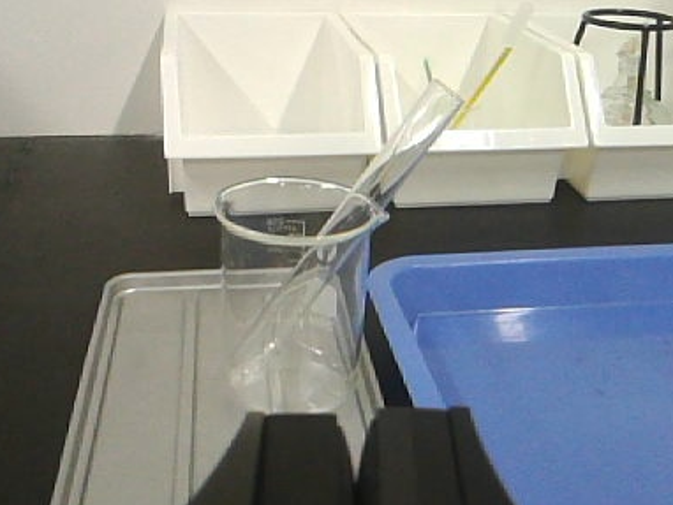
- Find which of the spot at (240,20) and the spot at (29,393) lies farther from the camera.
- The spot at (240,20) is the more distant one.
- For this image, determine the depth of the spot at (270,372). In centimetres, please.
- Around 41.1 centimeters.
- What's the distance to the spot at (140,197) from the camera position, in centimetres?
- The spot at (140,197) sits about 68.2 centimeters away.
